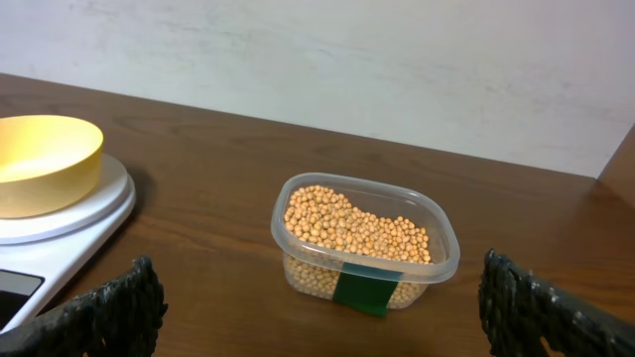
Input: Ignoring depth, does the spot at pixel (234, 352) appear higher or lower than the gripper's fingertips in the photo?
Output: The spot at pixel (234, 352) is lower in the photo.
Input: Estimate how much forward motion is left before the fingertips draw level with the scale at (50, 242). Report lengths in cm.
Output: 14.8 cm ahead.
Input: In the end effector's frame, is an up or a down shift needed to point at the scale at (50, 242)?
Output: It's down in the gripper's frame.
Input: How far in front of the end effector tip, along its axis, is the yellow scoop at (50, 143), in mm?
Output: About 225 mm, forward only.
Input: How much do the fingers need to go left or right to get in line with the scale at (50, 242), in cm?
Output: I'd say 22.4 cm left.
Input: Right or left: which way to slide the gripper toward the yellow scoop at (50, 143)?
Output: Left, as far as I can tell.
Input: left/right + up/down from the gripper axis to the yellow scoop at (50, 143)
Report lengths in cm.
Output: Move 26.2 cm left and 2.9 cm down.
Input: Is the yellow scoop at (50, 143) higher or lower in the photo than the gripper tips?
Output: The yellow scoop at (50, 143) is higher in the photo.
